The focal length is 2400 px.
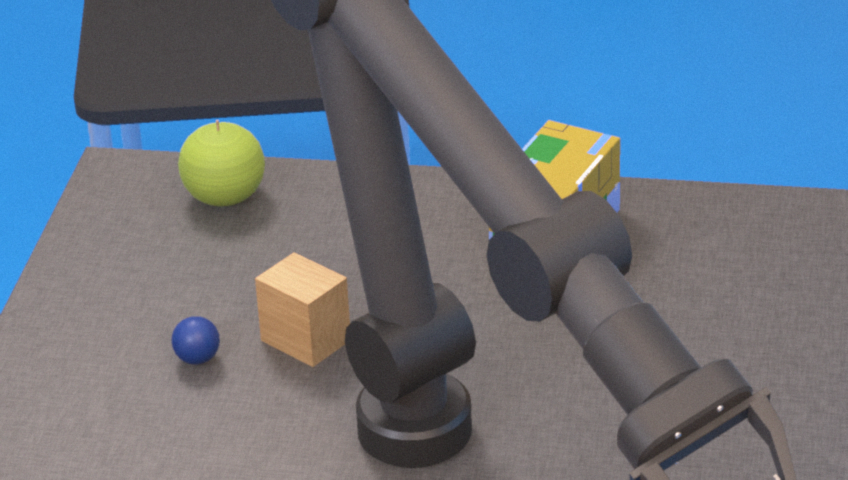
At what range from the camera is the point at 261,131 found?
3.838 meters

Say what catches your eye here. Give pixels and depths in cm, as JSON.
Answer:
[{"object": "block", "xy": [303, 309], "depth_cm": 194.7}]

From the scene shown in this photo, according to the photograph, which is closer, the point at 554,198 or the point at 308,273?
the point at 554,198

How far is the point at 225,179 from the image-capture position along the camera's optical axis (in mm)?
2134

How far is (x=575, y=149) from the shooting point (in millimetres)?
2091

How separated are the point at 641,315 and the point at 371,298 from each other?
27.0 cm

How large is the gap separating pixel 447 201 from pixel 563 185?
159 millimetres

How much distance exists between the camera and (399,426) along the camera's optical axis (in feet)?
6.077

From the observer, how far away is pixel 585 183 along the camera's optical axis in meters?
2.056

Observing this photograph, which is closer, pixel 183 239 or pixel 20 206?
pixel 183 239

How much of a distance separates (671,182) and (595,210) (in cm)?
53.1

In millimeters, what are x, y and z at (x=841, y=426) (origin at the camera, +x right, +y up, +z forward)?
(328, -146, 1887)

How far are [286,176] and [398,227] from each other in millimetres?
448

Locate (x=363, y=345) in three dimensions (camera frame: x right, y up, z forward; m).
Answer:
(-0.046, -0.080, 1.829)

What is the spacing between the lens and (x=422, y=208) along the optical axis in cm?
216.2

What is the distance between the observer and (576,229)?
1.649 metres

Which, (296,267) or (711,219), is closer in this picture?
(296,267)

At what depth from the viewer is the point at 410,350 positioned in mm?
1808
